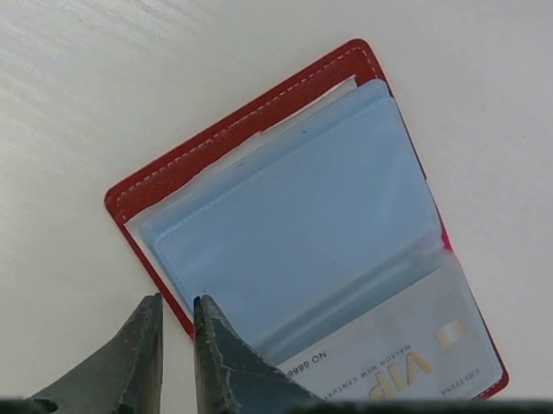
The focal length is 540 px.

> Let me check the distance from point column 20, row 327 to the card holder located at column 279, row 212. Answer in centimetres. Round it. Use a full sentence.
As the crow flies, point column 20, row 327 to the card holder located at column 279, row 212 is 10cm.
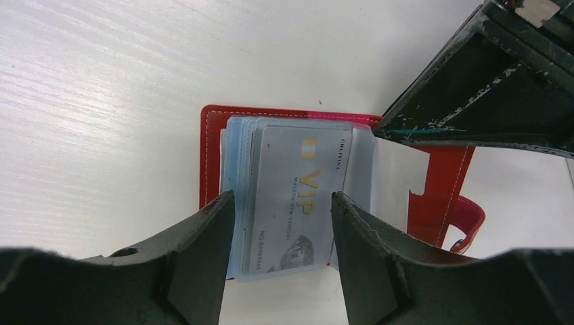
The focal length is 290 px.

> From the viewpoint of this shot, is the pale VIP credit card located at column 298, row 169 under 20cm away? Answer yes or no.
Yes
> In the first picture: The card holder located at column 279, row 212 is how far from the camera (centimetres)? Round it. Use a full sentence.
The estimated depth of the card holder located at column 279, row 212 from the camera is 18cm.
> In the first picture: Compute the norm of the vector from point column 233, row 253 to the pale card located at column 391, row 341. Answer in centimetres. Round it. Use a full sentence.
The 3D distance between point column 233, row 253 and the pale card located at column 391, row 341 comes to 7cm.
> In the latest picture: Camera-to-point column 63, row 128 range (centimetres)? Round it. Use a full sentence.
Measured from the camera, point column 63, row 128 is 13cm away.
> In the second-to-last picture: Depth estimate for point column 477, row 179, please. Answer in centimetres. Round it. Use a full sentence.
From the lens, point column 477, row 179 is about 22cm away.
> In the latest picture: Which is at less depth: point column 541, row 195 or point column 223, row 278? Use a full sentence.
For point column 541, row 195 versus point column 223, row 278, closer to the camera is point column 223, row 278.
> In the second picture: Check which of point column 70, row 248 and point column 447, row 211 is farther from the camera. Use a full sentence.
For point column 70, row 248 versus point column 447, row 211, the deeper object is point column 447, row 211.
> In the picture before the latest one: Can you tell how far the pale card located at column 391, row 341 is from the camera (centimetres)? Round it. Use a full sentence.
The pale card located at column 391, row 341 sits 21cm from the camera.
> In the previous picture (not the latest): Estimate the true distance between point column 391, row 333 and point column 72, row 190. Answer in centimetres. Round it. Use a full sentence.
A string stretched from point column 391, row 333 to point column 72, row 190 would measure 13cm.
